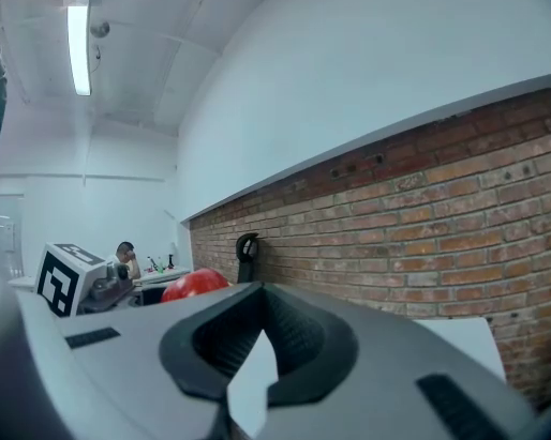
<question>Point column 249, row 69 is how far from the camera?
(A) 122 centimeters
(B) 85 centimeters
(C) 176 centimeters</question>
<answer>B</answer>
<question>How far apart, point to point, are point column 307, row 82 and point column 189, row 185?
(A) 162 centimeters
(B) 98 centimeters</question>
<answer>A</answer>
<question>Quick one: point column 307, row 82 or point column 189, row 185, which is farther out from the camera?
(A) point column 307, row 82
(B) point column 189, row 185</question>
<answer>B</answer>
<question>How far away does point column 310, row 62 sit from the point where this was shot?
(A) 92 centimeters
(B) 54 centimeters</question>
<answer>B</answer>
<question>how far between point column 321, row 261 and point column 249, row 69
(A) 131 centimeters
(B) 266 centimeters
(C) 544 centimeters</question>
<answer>A</answer>
